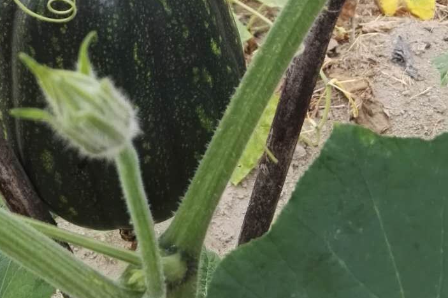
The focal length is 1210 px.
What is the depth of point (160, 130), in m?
0.791
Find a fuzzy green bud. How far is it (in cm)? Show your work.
Location: (83, 107)
Endpoints: (20, 54), (130, 146)
Apparent span = √((130 − 20)² + (146 − 54)²) = 143 px
Physical span ≈ 5.8 cm
Distance from the camera = focal length × physical span / apparent span = 1210 × 5.8 / 143 = 49.1 cm
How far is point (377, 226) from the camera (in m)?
0.561
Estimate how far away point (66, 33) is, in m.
0.774
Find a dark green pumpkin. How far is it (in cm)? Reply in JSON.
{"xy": [129, 48], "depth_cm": 77.3}
